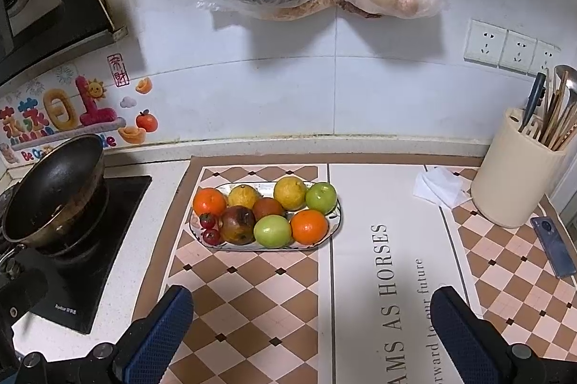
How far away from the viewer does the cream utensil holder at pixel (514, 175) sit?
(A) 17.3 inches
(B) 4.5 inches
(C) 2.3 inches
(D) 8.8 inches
A
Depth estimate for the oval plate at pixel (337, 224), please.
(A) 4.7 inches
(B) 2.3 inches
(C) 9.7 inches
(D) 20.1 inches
D
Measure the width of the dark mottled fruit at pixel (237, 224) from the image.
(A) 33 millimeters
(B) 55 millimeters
B
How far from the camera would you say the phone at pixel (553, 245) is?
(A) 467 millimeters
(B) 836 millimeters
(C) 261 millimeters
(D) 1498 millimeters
A
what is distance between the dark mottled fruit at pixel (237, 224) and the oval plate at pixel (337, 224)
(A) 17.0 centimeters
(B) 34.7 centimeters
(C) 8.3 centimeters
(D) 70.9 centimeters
A
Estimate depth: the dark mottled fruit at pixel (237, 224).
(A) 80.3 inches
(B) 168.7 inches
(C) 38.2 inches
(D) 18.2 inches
D
